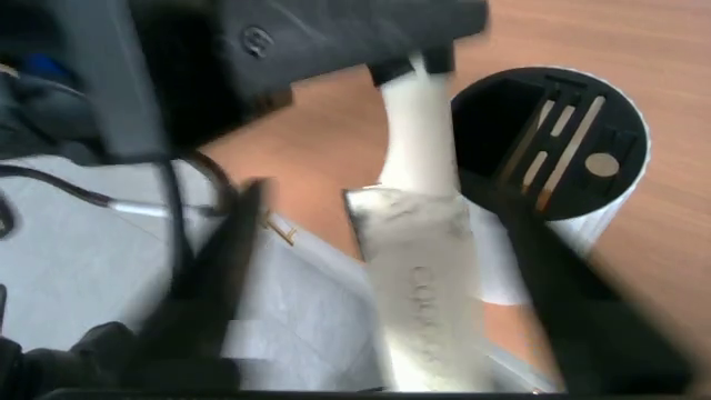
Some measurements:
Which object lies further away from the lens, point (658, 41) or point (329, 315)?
Point (329, 315).
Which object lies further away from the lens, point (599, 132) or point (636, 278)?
Point (636, 278).
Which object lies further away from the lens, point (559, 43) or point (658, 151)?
Point (559, 43).
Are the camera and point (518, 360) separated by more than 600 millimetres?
No.
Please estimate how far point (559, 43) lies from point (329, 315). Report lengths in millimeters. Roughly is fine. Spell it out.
One thousand eighty-one millimetres.
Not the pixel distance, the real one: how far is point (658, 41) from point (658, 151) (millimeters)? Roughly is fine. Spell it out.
Two hundred thirteen millimetres.
